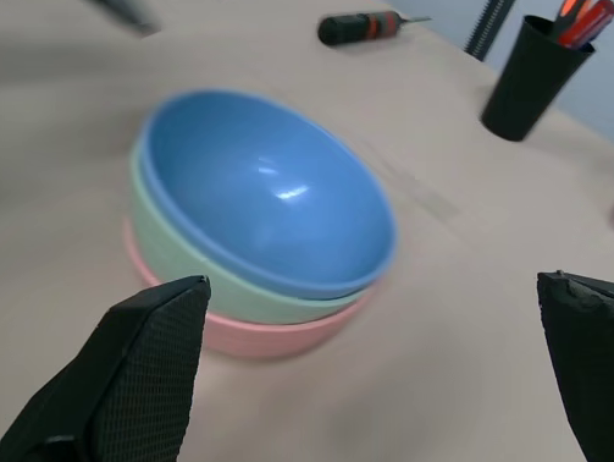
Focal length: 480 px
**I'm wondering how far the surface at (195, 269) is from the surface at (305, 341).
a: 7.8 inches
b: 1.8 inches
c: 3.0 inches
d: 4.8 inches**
c: 3.0 inches

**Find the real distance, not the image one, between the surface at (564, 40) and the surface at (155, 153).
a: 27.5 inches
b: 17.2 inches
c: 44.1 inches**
b: 17.2 inches

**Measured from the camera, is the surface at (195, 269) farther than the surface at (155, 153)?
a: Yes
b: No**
b: No

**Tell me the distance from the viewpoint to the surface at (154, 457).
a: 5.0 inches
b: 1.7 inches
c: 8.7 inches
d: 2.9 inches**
d: 2.9 inches

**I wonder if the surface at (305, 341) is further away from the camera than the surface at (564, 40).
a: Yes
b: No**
b: No

